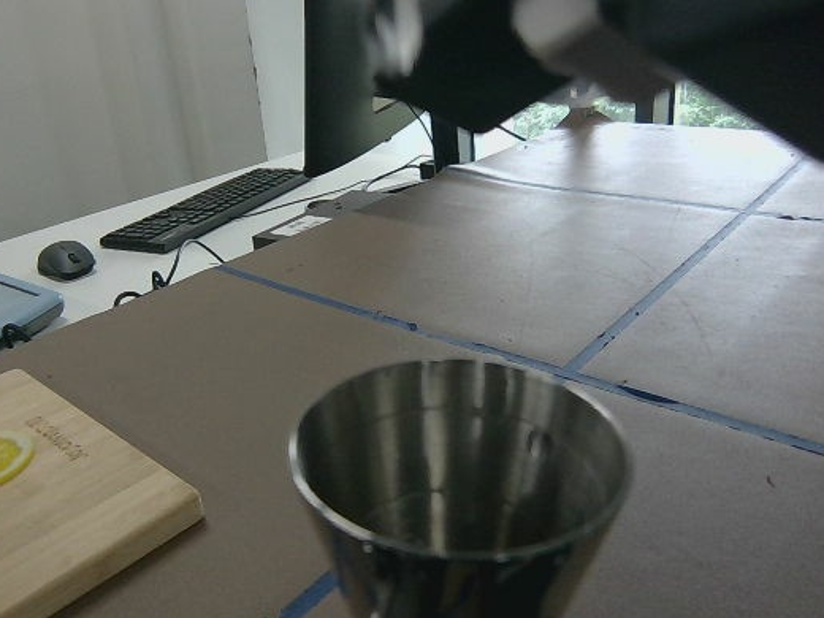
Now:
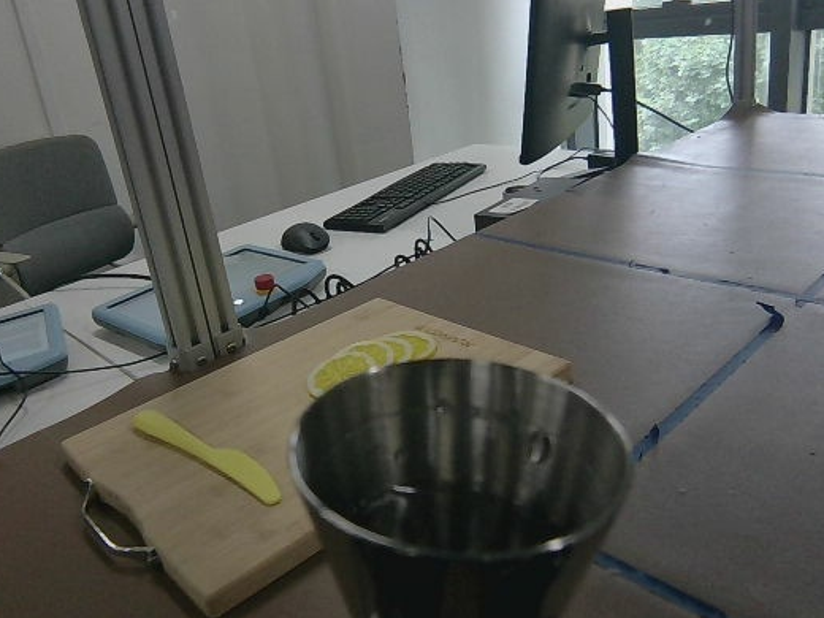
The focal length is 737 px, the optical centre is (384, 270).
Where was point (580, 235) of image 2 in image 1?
[339, 271]
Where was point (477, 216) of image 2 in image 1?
[255, 238]
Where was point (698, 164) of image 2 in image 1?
[512, 180]
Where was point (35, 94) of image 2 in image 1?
out of view
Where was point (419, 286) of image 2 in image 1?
[98, 345]
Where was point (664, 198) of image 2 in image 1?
[457, 224]
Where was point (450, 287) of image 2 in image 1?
[139, 348]
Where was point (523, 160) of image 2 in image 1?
[307, 173]
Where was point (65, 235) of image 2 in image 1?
out of view
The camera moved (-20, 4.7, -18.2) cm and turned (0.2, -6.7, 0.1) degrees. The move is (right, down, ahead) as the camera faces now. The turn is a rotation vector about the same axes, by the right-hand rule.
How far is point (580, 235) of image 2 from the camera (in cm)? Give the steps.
Match in image 1: (339, 271)
Lens distortion: small
Corrected for the turn = (339, 271) rotated by (-0.2, 6.7, -0.1) degrees = (425, 274)
Disparity in x = 425 − 580 = -155 px
Pixels from centre = 425 − 384 = 41 px
Depth = (focal length × move right − pixels from centre × move ahead) ÷ disparity = (737 × (-20) − 41 × (-18.2)) ÷ (-155) = (-14740 − (-746.2)) ÷ (-155) = -13993.8 ÷ (-155) = 90.3 cm
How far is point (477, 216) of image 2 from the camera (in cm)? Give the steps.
Match in image 1: (255, 238)
Lens distortion: small
Corrected for the turn = (255, 238) rotated by (-0.2, 6.7, -0.1) degrees = (342, 241)
Disparity in x = 342 − 477 = -135 px
Pixels from centre = 342 − 384 = -42 px
Depth = (focal length × move right − pixels from centre × move ahead) ÷ disparity = (737 × (-20) − (-42) × (-18.2)) ÷ (-135) = (-14740 − 764.4) ÷ (-135) = -15504.4 ÷ (-135) = 114.8 cm
